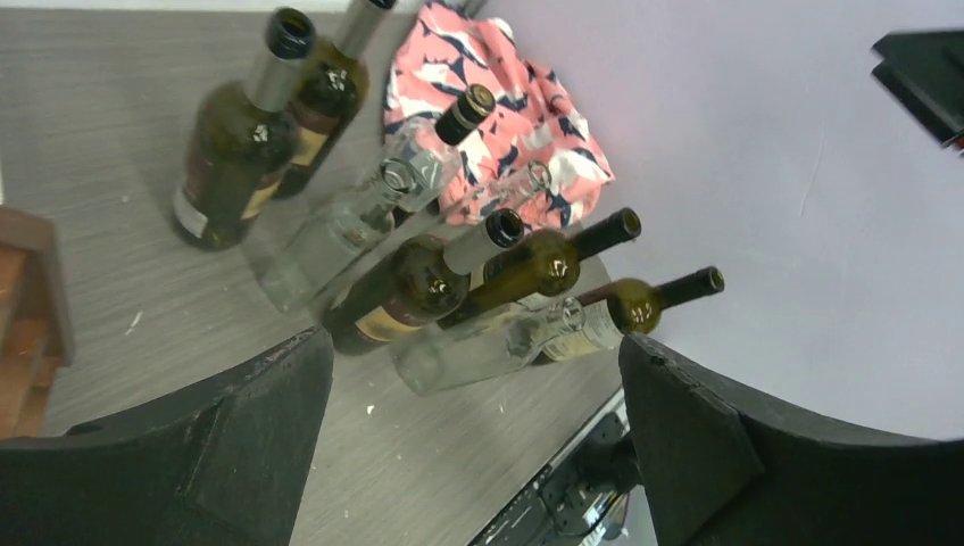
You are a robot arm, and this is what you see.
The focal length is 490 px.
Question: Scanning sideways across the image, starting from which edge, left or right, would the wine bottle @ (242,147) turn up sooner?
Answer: left

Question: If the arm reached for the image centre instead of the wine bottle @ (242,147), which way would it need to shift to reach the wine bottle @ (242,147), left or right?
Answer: left

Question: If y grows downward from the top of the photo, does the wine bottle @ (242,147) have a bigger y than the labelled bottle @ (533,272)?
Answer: no

